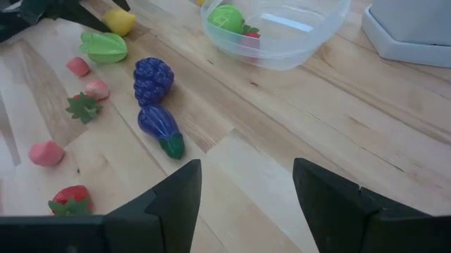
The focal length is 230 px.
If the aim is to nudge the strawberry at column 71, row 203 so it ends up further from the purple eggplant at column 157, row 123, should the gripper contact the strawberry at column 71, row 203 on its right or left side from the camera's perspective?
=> right
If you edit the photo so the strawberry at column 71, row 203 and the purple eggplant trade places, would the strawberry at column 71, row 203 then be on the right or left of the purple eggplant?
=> right
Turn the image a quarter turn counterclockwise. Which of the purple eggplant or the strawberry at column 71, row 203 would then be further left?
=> the purple eggplant
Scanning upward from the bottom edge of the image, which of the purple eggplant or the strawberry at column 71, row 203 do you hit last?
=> the purple eggplant
